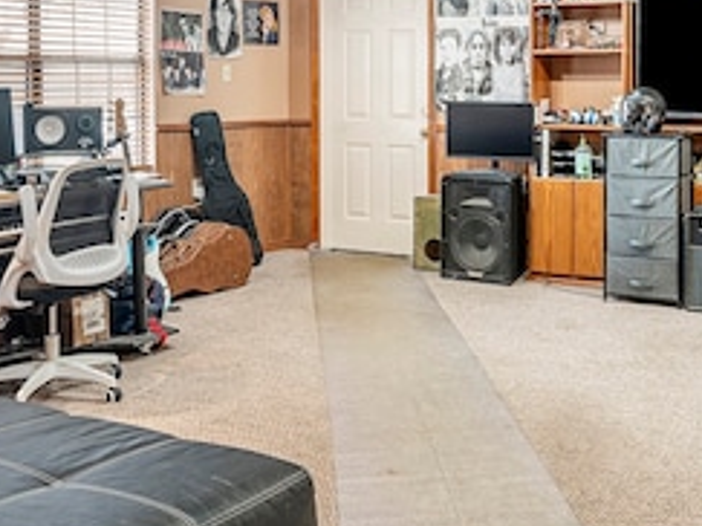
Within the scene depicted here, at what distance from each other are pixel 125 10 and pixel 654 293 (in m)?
3.59

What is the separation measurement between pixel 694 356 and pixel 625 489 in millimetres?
1804

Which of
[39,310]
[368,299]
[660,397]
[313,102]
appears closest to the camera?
[660,397]

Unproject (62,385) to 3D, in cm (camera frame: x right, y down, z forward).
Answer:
(-120, 51, 473)

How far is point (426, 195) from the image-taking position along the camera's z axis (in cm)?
765

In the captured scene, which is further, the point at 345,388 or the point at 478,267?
the point at 478,267

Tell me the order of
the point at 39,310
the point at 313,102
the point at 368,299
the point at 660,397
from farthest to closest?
the point at 313,102 → the point at 368,299 → the point at 39,310 → the point at 660,397

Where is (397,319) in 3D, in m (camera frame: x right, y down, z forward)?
(0.26, 0.30, 5.88)

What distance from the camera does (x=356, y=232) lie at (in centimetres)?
813

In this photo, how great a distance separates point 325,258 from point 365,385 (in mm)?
3348

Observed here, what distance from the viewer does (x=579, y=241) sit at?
665 cm

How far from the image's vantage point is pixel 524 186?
6.85 metres

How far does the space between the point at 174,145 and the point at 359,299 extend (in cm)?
164

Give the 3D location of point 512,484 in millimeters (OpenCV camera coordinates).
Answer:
(512, 691, 3385)

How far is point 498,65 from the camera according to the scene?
24.2 feet

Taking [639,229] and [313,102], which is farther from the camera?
[313,102]

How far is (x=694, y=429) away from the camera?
3.83m

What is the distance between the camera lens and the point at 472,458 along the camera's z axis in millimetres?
3651

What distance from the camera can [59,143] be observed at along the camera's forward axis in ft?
18.6

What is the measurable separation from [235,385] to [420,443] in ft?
3.51

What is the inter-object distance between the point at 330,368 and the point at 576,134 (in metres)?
2.94

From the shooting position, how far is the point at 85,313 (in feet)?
17.1

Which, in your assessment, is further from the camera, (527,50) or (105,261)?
(527,50)
